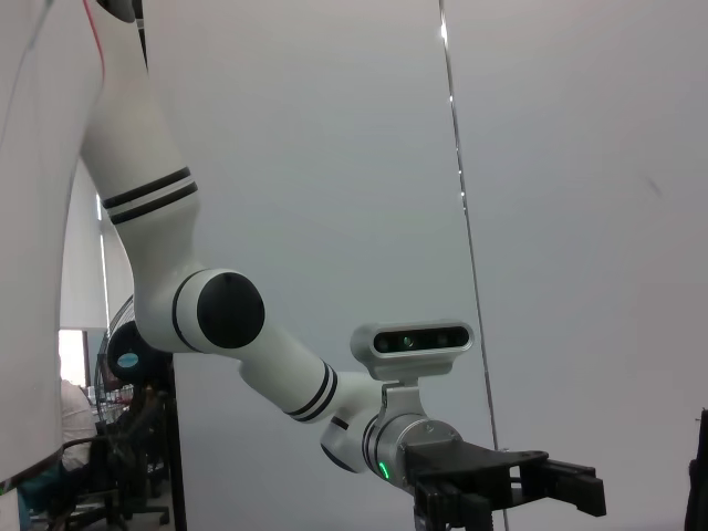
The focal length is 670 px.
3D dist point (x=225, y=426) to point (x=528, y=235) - 16.6 inches
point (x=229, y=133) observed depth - 31.6 inches
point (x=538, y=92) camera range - 31.6 inches
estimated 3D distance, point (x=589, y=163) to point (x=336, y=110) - 12.1 inches
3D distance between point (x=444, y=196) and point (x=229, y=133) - 10.5 inches
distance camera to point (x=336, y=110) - 31.6 inches
